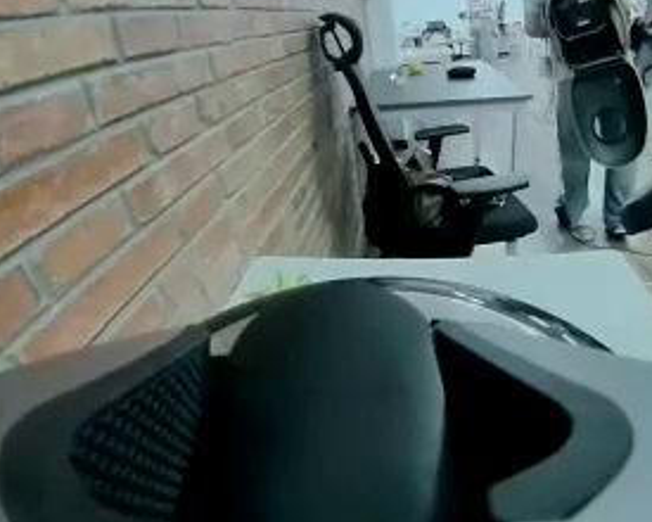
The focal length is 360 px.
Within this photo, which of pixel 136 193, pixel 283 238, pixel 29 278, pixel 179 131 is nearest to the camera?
pixel 29 278

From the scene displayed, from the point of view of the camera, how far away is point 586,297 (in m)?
0.446

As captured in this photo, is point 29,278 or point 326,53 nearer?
point 29,278

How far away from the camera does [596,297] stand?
1.452 feet

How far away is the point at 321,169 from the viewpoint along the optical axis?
42.12 inches

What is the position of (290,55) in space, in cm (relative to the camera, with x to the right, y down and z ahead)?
(-9.1, -50.3, 78.3)

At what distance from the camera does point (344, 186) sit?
138.1cm

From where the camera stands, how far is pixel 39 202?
254 mm

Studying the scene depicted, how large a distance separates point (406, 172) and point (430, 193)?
0.107 meters

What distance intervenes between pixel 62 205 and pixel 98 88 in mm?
122

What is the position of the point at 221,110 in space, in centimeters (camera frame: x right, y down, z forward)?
(-16.8, -23.1, 51.5)

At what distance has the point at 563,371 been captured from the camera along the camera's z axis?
78 mm

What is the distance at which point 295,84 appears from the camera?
820mm

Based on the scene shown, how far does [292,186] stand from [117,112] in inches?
21.08

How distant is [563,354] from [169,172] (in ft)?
1.430

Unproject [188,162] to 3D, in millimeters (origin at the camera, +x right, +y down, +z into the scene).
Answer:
(-186, -125, 448)

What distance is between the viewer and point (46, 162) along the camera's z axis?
25.4 cm

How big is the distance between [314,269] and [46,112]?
1.436 feet

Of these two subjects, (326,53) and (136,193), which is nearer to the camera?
(136,193)

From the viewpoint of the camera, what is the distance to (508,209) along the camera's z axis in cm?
124.8

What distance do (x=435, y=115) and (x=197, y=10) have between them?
1.339 metres

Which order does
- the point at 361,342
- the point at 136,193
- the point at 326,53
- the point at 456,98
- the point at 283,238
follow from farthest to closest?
the point at 456,98
the point at 326,53
the point at 283,238
the point at 136,193
the point at 361,342

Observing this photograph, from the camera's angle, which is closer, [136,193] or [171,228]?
[136,193]
